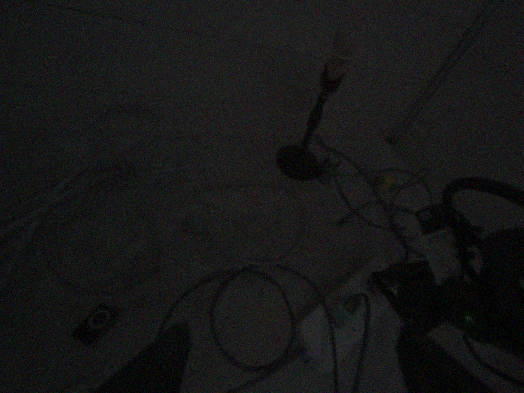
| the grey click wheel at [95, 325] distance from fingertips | 31.8cm |
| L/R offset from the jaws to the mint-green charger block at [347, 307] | right 7.6cm |
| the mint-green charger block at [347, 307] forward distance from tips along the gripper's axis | 15.2cm |
